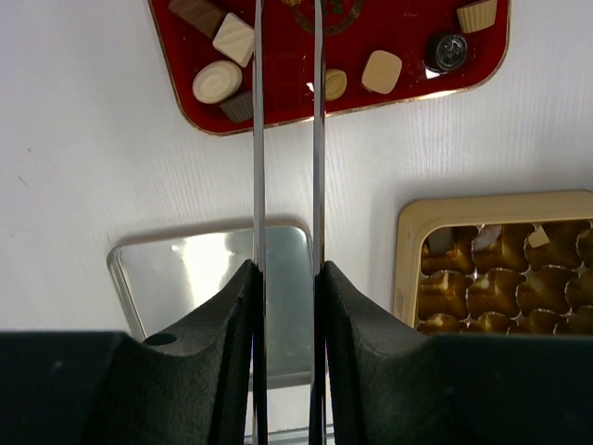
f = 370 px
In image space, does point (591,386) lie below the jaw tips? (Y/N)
Y

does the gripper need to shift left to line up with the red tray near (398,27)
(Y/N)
N

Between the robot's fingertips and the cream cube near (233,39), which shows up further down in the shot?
the robot's fingertips

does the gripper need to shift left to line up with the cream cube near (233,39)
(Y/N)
Y

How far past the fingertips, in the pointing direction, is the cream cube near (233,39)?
approx. 17.7 cm

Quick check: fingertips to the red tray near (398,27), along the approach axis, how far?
approx. 19.5 cm

